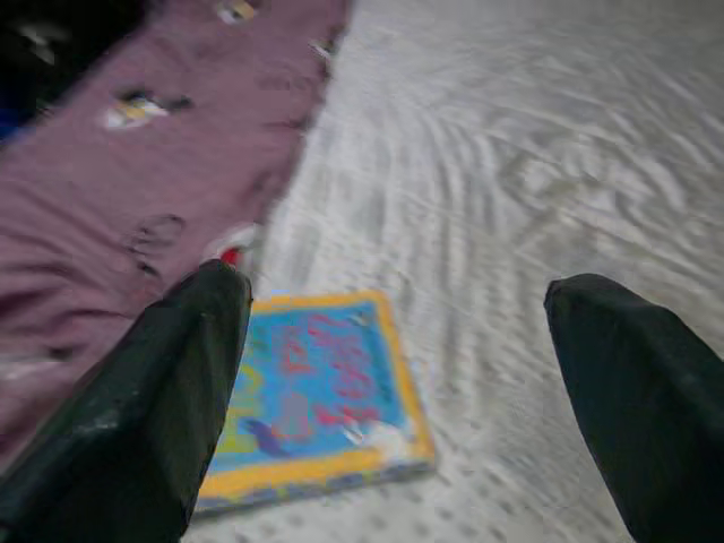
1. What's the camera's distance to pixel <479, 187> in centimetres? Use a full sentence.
The scene depth at pixel <479, 187> is 56.4 cm.
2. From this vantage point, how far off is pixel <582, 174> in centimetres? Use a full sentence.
Measured from the camera, pixel <582, 174> is 57.6 cm away.
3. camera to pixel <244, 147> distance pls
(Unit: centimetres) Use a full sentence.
From the viewpoint of this photo, pixel <244, 147> is 61.5 cm away.
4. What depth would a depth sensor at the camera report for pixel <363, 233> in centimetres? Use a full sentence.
Pixel <363, 233> sits 50.7 cm from the camera.
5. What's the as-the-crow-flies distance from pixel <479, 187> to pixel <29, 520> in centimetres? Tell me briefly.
Straight-line distance, pixel <479, 187> to pixel <29, 520>: 56.0 cm.
